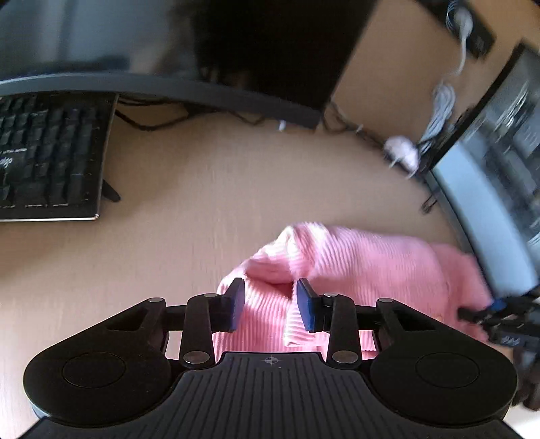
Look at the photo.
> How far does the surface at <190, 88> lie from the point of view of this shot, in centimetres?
17.5 centimetres
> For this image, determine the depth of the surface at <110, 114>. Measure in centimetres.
18.1 centimetres
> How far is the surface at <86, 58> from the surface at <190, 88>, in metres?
0.100 metres
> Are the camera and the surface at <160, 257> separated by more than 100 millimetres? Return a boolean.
True
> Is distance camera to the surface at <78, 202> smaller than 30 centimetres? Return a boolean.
True
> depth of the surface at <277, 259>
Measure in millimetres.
182 millimetres
